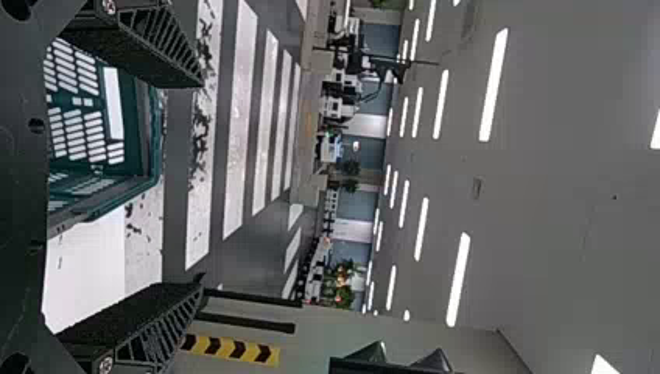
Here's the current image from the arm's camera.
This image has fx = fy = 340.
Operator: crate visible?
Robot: yes
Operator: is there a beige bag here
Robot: no
